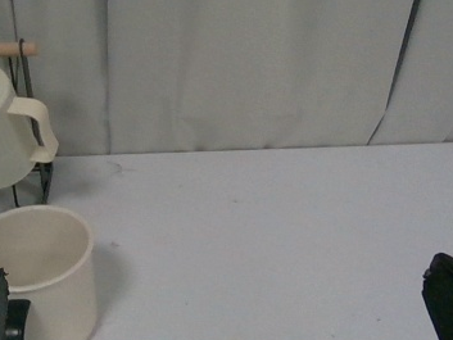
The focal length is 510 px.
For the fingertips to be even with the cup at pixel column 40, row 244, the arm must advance 26 centimetres.
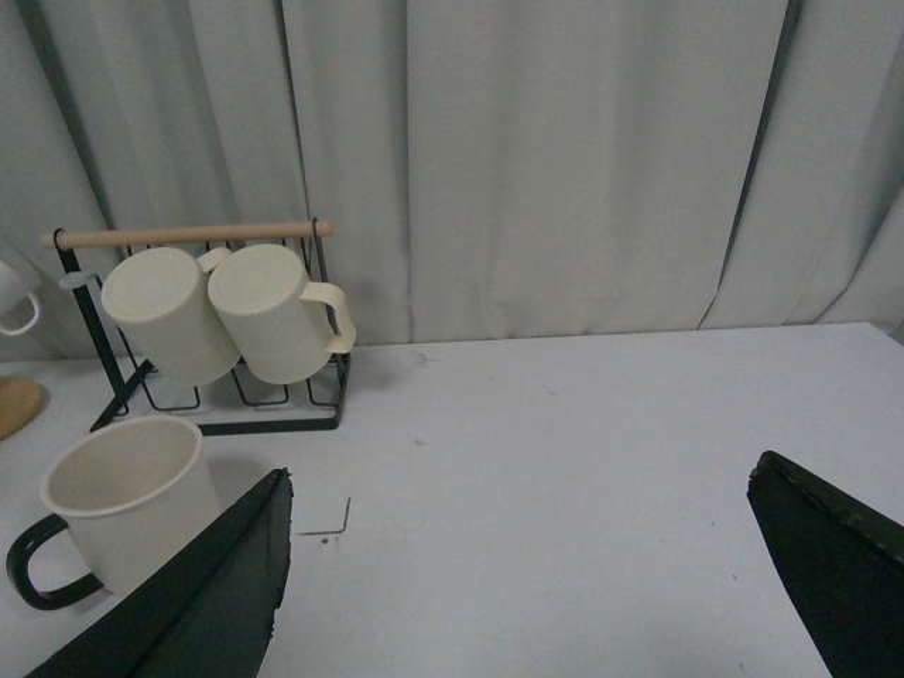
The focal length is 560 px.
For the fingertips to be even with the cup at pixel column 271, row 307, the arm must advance 30 centimetres.
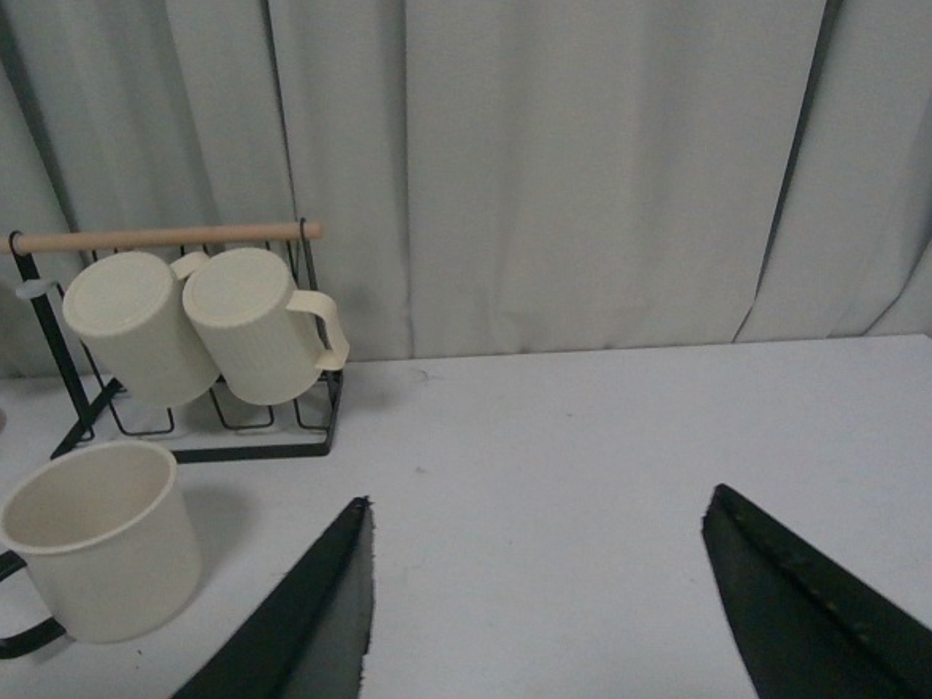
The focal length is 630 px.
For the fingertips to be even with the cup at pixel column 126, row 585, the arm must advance 16 centimetres.
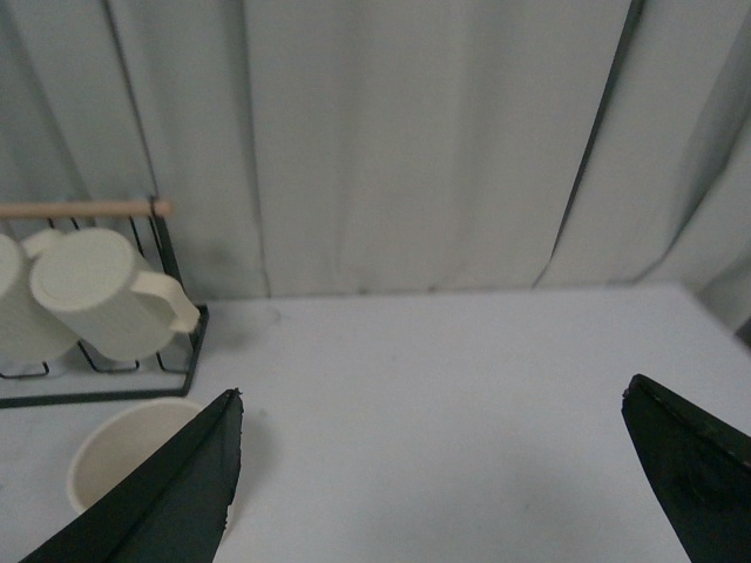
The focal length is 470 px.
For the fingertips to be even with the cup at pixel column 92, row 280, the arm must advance 22 centimetres.
